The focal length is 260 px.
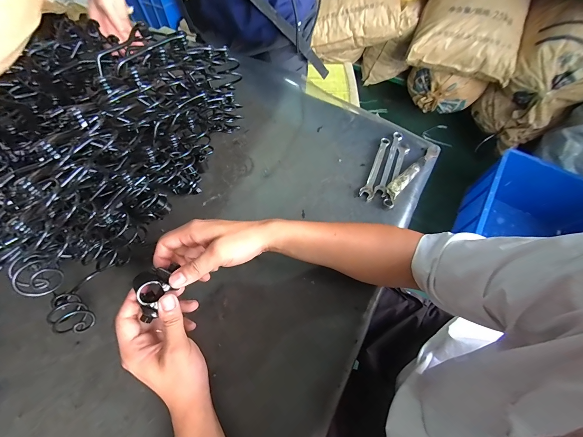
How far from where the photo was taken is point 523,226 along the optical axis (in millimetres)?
1208

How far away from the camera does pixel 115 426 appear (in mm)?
335

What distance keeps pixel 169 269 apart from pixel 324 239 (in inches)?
7.71

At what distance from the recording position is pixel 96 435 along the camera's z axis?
33.0cm

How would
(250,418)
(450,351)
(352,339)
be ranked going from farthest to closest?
1. (450,351)
2. (352,339)
3. (250,418)

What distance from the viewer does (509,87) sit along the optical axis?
113.7cm

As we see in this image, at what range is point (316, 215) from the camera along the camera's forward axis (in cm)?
48.2

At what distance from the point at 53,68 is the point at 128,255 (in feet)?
1.220

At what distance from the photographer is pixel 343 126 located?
56.6 centimetres

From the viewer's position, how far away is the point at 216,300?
0.408 metres

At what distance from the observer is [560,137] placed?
107.8cm

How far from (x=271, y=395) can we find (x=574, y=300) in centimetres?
34.0

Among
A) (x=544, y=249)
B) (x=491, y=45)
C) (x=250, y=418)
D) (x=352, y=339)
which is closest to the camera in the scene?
(x=544, y=249)

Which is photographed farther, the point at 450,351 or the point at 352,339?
the point at 450,351

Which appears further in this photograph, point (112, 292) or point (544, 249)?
point (112, 292)

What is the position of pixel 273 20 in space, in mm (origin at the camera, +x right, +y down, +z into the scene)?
(-42, -454, 601)

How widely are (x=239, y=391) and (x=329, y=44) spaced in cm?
150.9

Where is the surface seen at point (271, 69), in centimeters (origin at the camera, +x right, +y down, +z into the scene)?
(-4.7, -35.9, 63.0)

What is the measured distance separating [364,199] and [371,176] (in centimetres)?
5.3

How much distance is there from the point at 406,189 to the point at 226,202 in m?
0.339

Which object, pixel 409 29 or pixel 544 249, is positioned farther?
pixel 409 29

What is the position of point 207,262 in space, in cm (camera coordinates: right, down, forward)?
(-9.3, 5.0, 29.3)

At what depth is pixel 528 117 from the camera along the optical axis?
3.722 ft
